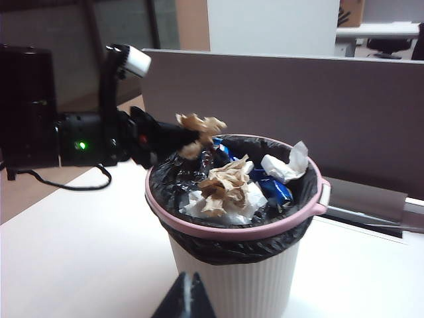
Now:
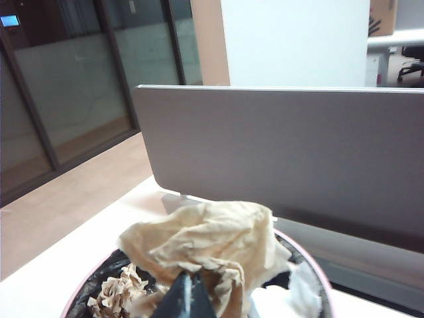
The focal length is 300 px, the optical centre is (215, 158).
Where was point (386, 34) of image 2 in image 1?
[354, 25]
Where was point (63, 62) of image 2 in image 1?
[40, 31]
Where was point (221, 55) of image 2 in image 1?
[205, 32]
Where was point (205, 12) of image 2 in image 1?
out of view
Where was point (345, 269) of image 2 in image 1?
hidden
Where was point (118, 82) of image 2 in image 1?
[95, 55]
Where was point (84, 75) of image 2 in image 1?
[61, 46]
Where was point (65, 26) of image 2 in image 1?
out of view
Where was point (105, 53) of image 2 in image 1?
[82, 25]
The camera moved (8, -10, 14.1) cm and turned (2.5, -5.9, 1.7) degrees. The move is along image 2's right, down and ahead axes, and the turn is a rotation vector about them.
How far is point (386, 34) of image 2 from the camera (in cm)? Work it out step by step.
Same point in image 1: (354, 25)
Lens distortion: small
Corrected for the turn = (354, 25) rotated by (-2.5, 5.9, -1.7) degrees = (386, 29)
Shift in y = 29 - 34 = -5 px, too small to triangulate
Estimated depth ≈ 323.8 cm
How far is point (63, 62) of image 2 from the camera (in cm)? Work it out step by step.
Same point in image 1: (40, 31)
Lens distortion: small
Corrected for the turn = (40, 31) rotated by (-2.5, 5.9, -1.7) degrees = (78, 57)
Shift in x = 78 - 63 = 15 px
Pixels from centre = 78 - 215 = -137 px
Depth = (focal length × move right - pixels from centre × move ahead) / shift = (300 × 8 - (-137) × 14.1) / 15 = (2400 - (-1931.7)) / 15 = 4331.7 / 15 = 288.8 cm
